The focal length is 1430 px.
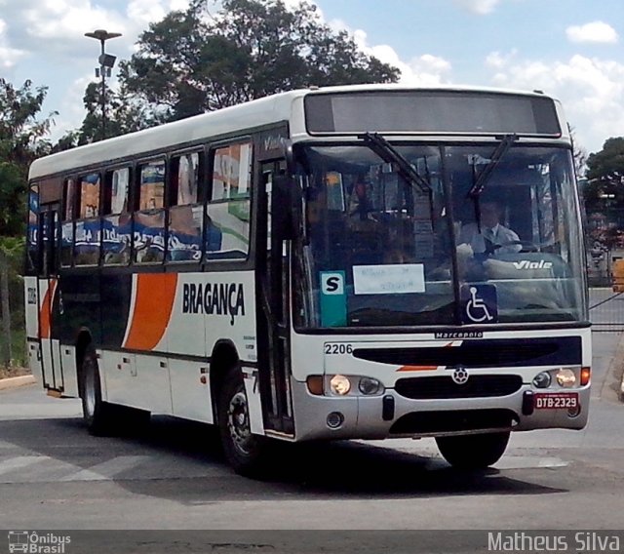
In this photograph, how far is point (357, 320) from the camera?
10969 millimetres

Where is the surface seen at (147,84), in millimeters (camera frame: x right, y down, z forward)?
(-7374, -8643, 64188)

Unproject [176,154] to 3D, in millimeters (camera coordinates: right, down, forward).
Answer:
(-1306, -1183, 13828)

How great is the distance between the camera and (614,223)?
3497cm

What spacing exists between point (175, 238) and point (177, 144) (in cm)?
92

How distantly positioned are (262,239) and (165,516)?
2.63 m

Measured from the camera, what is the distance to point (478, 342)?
11125mm

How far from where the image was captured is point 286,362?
11219mm

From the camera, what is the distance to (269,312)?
11.5 m

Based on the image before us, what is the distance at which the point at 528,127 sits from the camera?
11.8 metres

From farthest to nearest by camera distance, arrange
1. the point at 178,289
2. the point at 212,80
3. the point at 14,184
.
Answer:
the point at 212,80 > the point at 14,184 > the point at 178,289

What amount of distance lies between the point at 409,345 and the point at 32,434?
6802 millimetres

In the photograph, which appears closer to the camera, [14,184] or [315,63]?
[14,184]

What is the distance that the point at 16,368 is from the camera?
24.8 m

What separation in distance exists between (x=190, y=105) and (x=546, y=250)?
53.1 m

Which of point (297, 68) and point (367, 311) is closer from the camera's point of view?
point (367, 311)

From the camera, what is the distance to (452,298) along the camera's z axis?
11.1m

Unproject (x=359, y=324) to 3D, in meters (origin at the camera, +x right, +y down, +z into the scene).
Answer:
(0.36, 0.36, 10.96)

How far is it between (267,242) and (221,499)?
2115mm

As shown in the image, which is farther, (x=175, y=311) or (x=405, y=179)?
(x=175, y=311)

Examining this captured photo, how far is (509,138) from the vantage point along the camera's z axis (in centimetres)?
1158

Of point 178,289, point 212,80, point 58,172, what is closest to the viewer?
point 178,289

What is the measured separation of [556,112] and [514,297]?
5.67ft
